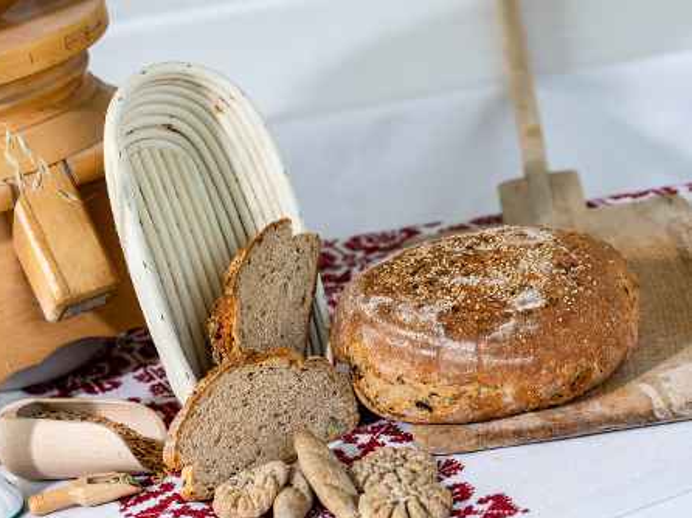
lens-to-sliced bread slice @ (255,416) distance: 169 centimeters
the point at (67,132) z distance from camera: 182 centimeters
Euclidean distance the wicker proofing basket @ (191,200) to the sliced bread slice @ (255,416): 23 centimeters
